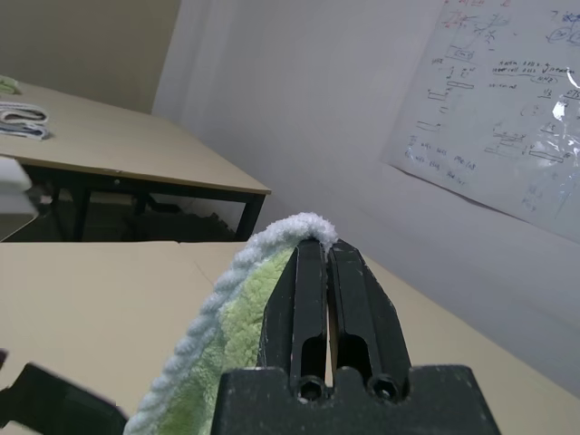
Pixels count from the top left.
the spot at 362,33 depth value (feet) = 5.2
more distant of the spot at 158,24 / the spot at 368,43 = spot at 158,24
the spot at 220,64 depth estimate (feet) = 7.6
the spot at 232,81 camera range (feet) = 7.2
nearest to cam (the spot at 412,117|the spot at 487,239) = spot at 487,239
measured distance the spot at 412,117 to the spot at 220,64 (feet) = 4.6
